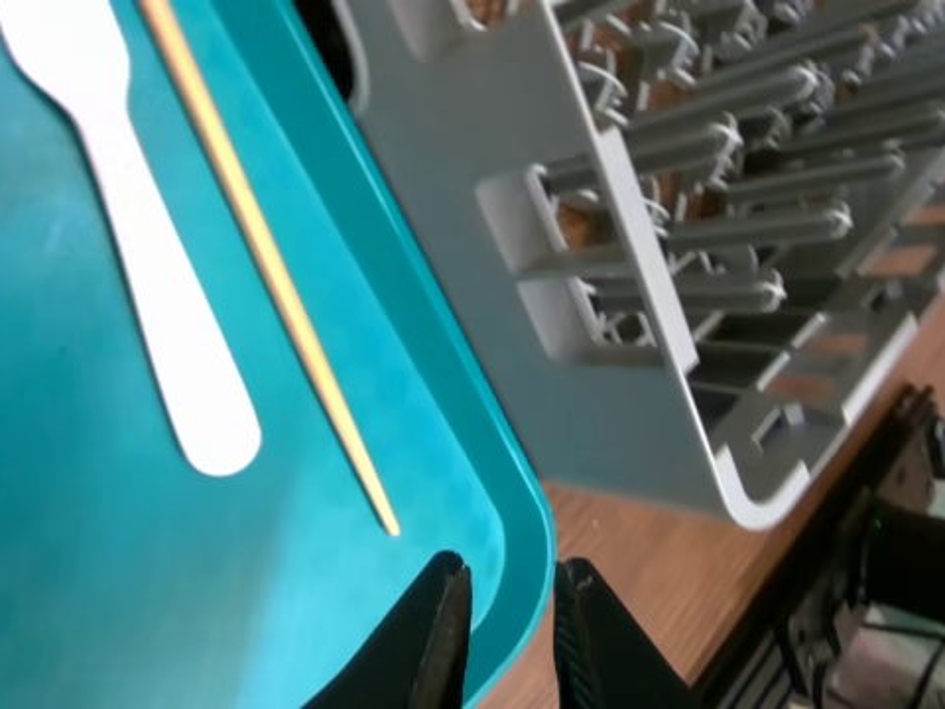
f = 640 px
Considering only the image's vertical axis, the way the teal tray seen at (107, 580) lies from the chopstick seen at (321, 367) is down.
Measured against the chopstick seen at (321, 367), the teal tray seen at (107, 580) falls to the left in the image.
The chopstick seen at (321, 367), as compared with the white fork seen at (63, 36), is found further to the right in the image.
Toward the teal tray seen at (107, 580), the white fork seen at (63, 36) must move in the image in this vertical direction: down.
